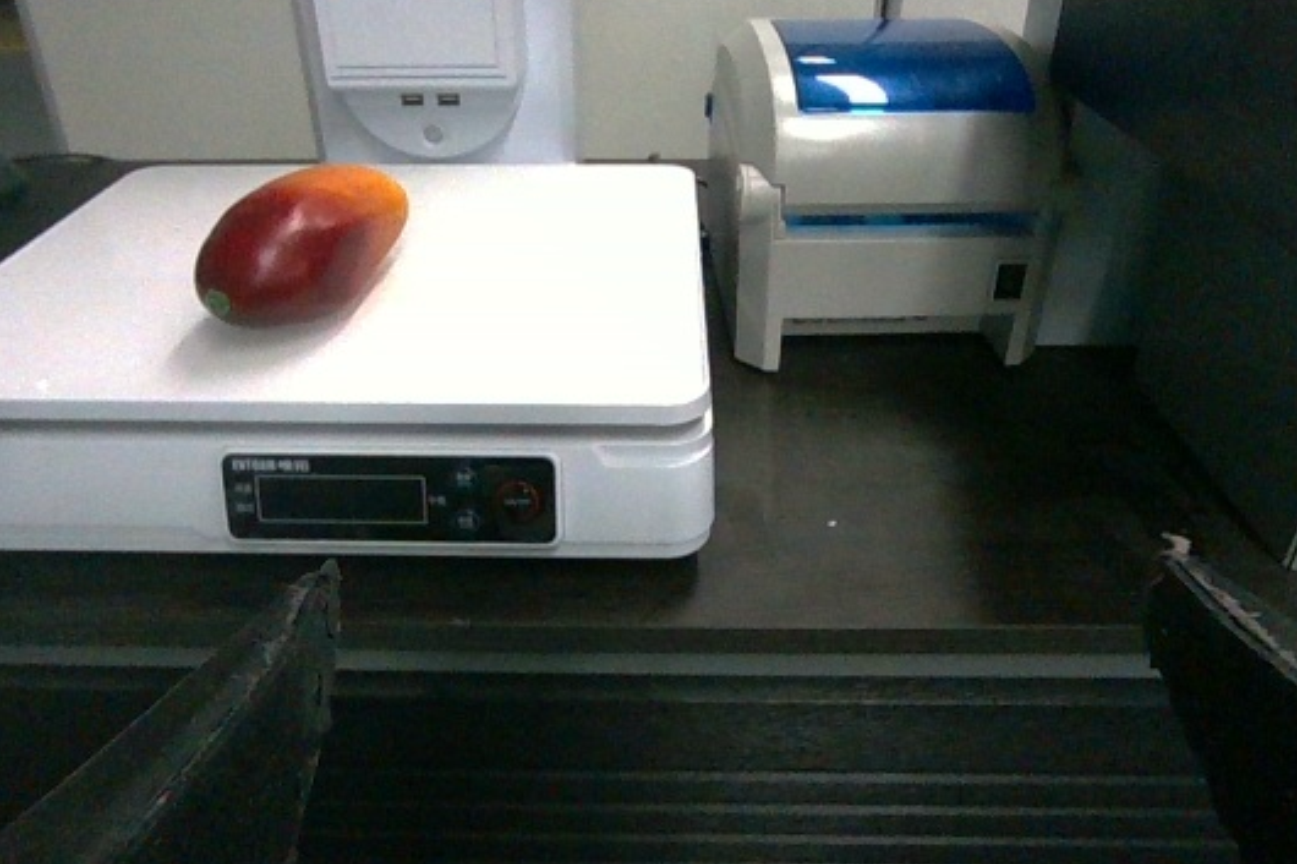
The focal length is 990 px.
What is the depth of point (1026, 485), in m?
0.474
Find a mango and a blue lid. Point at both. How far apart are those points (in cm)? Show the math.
Mango: pixel (297, 250), depth ≈ 39.5 cm
Blue lid: pixel (857, 79), depth ≈ 50.7 cm
Gap across the image ≈ 26.9 cm
Depth gap = 50.7 − 39.5 = 11.2 cm
Straight-line distance = √(gap across the image² + depth gap²) = √(26.9² + 11.2²) = 29.1 cm
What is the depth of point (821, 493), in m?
0.469
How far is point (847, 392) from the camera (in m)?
0.549
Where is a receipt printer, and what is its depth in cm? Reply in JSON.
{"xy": [884, 152], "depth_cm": 50.1}
